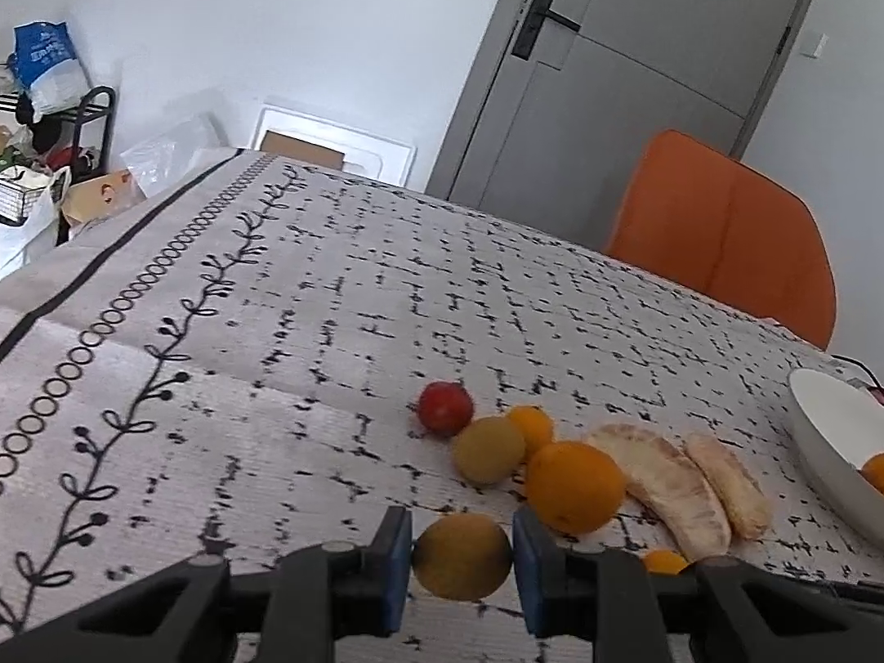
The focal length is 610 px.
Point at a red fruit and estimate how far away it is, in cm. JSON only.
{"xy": [445, 407], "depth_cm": 24.8}
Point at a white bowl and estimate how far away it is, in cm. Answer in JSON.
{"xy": [840, 460], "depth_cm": 30.5}
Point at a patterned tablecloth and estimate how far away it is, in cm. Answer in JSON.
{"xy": [276, 288], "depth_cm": 30.5}
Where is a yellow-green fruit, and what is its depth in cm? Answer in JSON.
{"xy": [462, 555], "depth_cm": 13.2}
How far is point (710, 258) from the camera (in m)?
0.89
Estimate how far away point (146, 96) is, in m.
1.49
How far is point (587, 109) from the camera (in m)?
1.63
